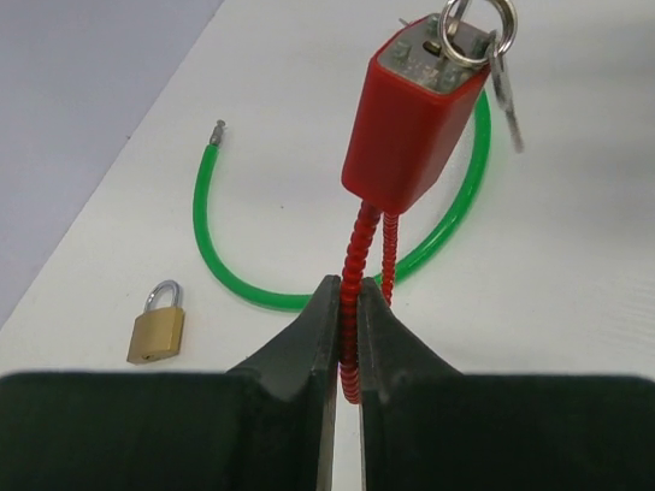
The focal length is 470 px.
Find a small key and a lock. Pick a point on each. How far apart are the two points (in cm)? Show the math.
Small key: pixel (494, 61), depth ≈ 8.6 cm
Lock: pixel (157, 335), depth ≈ 38.6 cm
Difference across the image ≈ 22.8 cm
Depth difference = 38.6 - 8.6 = 30.0 cm
Distance = √(difference across the image² + depth difference²) = √(22.8² + 30.0²) = 37.7 cm
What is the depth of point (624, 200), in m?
0.285
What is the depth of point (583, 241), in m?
0.283
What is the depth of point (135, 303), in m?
0.439
